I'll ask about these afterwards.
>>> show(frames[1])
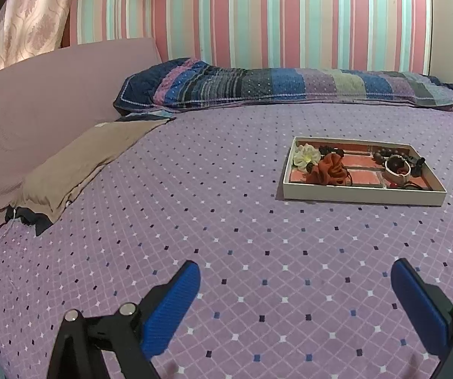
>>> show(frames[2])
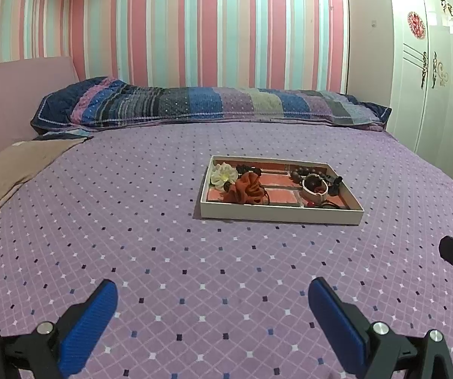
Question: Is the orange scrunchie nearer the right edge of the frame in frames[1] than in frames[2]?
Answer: yes

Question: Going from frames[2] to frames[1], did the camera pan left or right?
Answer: left

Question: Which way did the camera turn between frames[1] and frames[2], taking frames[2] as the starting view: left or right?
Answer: left

